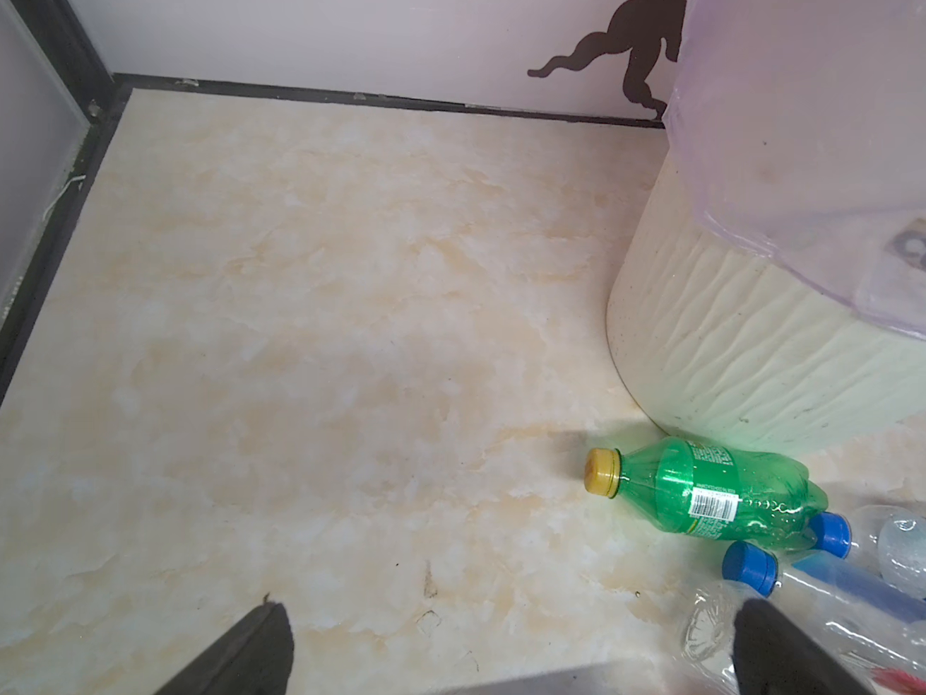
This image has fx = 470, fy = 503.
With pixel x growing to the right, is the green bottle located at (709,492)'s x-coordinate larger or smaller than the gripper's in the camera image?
Larger
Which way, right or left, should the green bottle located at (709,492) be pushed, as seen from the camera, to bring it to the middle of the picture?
Left
